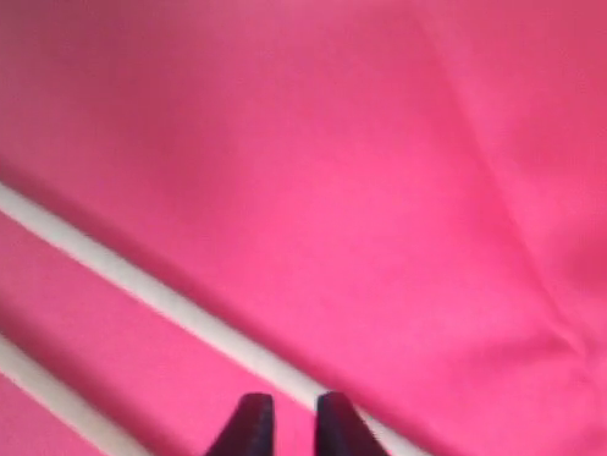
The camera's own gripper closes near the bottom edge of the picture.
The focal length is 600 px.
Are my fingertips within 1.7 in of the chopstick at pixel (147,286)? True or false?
false
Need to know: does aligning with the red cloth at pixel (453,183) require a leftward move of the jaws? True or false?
false
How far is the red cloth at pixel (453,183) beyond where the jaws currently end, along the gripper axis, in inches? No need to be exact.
3 in or so.
